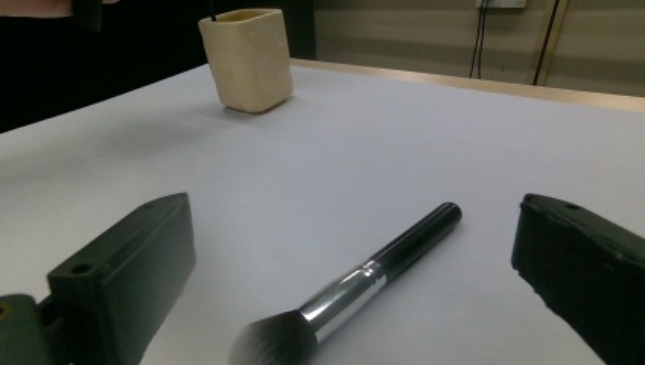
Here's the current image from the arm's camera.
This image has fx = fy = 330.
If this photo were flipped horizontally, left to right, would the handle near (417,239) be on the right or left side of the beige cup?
left
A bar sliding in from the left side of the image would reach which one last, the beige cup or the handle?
the handle
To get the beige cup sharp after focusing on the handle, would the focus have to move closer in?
no
